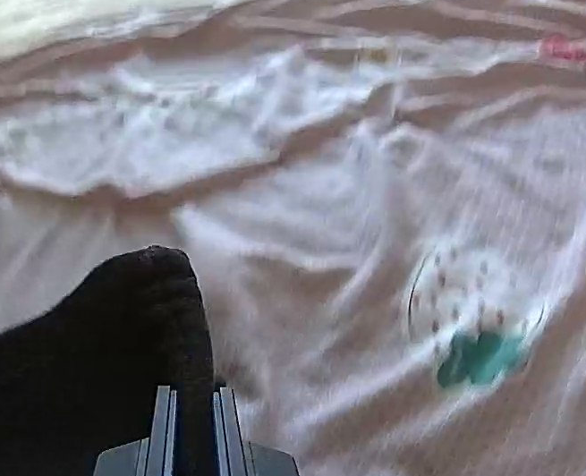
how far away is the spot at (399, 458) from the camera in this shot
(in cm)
16.6 cm
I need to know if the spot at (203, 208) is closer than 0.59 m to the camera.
yes
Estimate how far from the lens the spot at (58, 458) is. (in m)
0.149 m
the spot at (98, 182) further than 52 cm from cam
no
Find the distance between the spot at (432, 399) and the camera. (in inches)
7.0 in
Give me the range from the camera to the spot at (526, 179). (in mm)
265 mm
